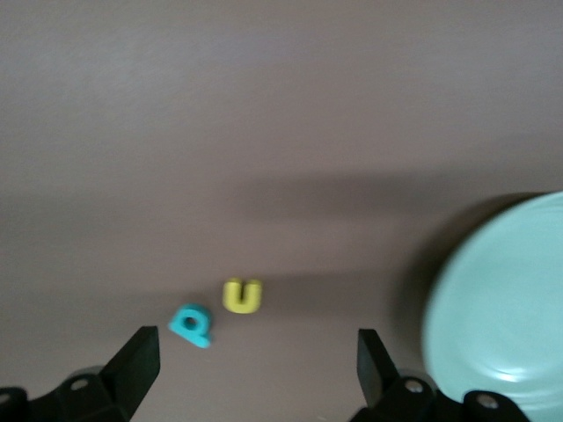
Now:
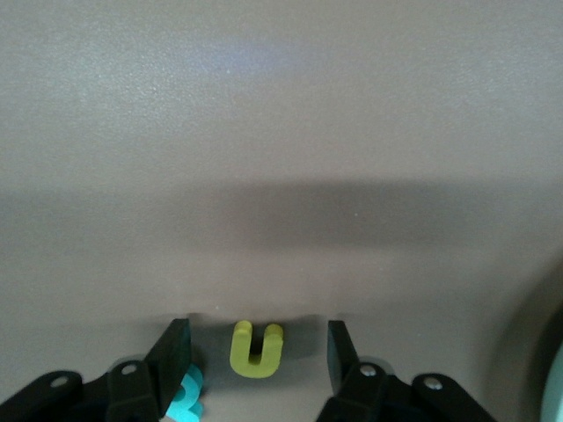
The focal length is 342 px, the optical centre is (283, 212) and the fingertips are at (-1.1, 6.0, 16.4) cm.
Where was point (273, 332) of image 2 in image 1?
[254, 283]
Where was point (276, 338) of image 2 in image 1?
[257, 287]
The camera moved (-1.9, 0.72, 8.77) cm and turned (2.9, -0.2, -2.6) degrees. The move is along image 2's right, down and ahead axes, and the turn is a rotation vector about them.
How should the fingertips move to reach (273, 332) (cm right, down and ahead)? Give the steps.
Same point in image 1: (254, 283)
Lens distortion: small
With the camera's turn undone = (254, 283) rotated by (-2.9, 0.2, 2.6) degrees = (251, 300)
Parallax in y = 300 − 332 = -32 px
Pixels from centre = 300 − 212 = 88 px
Depth = (focal length × move down − pixels from centre × move ahead) / parallax = (342 × 0.72 − 88 × 8.77) / (-32) = (246.24 − 771.76) / (-32) = -525.52 / (-32) = 16.4 cm
Right of the camera = (x − centre x) × depth / focal length = (273 − 283) × 16.4 / 342 = -0.5 cm
Down from the camera = (y − centre y) × depth / focal length = (332 − 212) × 16.4 / 342 = 5.8 cm
From the fingertips = (right, down, depth) − fingertips = (-0.5, 5.8, 16.4) − (-1.1, 6.0, 16.4) = (0.6, -0.2, 0.0) cm
Between the fingers? yes
